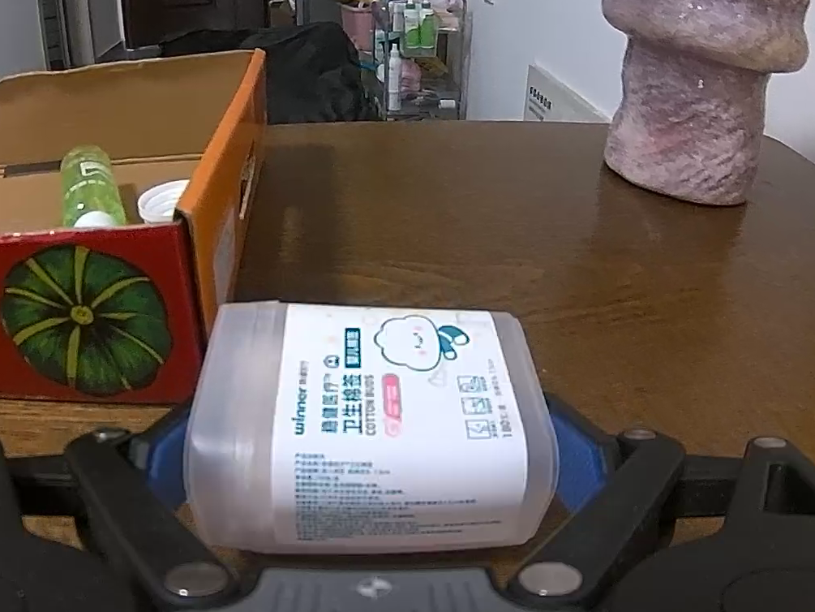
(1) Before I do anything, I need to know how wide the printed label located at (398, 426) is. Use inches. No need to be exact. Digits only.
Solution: 2
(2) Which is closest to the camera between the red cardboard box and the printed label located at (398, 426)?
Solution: printed label
